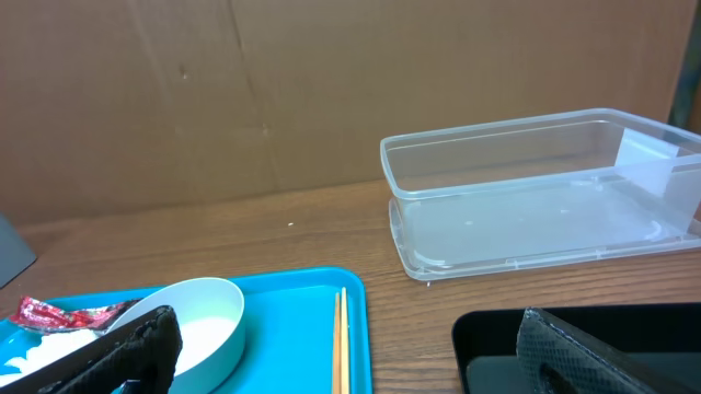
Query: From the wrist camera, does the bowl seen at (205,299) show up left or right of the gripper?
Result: left
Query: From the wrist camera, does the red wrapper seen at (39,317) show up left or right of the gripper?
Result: left
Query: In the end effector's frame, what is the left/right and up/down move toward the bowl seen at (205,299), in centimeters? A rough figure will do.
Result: 14 cm left; 17 cm down
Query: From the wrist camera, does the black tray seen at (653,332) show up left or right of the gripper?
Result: right
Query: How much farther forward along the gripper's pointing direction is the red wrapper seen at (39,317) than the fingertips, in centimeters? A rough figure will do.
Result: approx. 21 cm
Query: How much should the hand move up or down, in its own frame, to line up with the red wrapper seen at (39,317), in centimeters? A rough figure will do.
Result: 20 cm down
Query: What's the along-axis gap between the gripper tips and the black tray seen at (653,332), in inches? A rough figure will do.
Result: approx. 5 in
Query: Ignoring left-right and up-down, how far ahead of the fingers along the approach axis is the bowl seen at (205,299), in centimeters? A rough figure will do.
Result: approx. 21 cm
